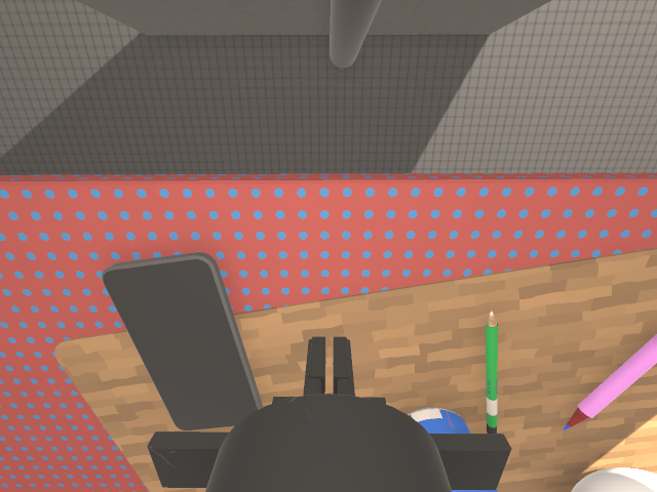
The range from the camera to the pen near (492, 372) is 8.7 inches.
Looking through the camera, the phone near (186, 337) is about 8.2 inches away.
Comparing how far the marker near (616, 383) and the spot at pixel (556, 448) are from the camera, the nearer is the marker near (616, 383).
Between the spot at pixel (554, 72) and the spot at pixel (640, 218), the nearer to the camera turns out to be the spot at pixel (640, 218).
The spot at pixel (246, 123) has a depth from the camera of 40.1 inches.
Measured from the camera, the spot at pixel (156, 342) is 8.2 inches away.
The distance from the camera to the spot at pixel (383, 80) comes out to 38.2 inches.
